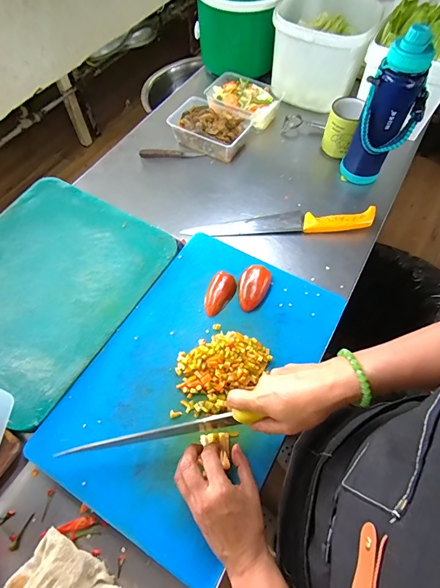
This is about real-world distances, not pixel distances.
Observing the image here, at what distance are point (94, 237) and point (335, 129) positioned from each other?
0.54 m

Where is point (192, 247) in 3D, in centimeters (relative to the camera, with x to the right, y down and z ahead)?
(-5.1, -8.6, 62.5)

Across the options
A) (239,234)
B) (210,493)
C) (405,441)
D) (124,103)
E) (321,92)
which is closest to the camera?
(405,441)

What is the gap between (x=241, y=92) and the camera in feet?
2.60

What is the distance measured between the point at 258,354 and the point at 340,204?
0.40 metres

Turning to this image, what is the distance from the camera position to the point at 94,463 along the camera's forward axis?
455 mm

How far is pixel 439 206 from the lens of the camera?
1729 mm

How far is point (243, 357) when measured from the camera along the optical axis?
0.51 metres

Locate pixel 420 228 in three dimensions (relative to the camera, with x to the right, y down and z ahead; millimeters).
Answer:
(1002, -326, 1694)

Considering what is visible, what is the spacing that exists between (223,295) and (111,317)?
0.619 ft

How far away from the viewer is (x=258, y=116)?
76.2 centimetres

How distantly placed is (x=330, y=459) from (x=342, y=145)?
621mm

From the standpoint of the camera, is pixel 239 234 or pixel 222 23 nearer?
pixel 239 234

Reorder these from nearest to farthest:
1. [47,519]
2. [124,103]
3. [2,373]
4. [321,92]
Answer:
1. [47,519]
2. [2,373]
3. [321,92]
4. [124,103]

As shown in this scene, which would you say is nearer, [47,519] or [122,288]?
[47,519]

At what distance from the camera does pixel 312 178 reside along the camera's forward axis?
2.523ft

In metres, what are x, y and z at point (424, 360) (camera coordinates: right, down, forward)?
(0.197, 0.064, 0.326)

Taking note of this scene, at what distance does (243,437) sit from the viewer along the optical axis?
474 millimetres

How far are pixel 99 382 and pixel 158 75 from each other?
1554 millimetres

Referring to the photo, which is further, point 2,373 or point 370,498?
point 2,373

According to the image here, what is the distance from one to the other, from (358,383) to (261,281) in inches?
10.14

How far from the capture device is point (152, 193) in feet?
2.38

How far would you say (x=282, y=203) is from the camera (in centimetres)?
69.6
